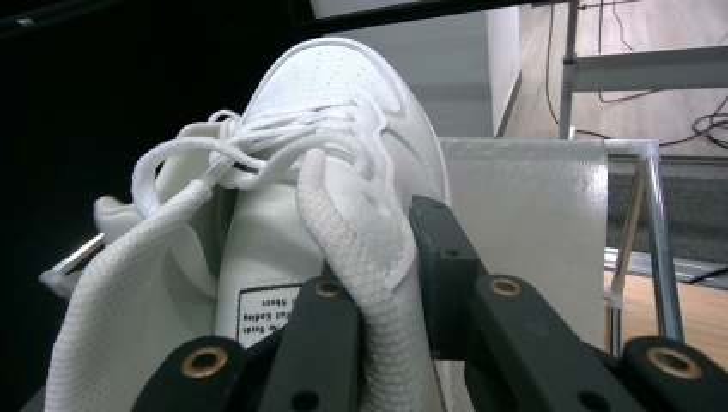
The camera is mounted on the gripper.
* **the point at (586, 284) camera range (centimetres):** 21.5
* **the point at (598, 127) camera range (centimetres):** 172.0
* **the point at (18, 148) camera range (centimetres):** 94.4
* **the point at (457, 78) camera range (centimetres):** 162.7
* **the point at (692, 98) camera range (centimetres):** 170.7
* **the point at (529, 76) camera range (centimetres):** 226.0
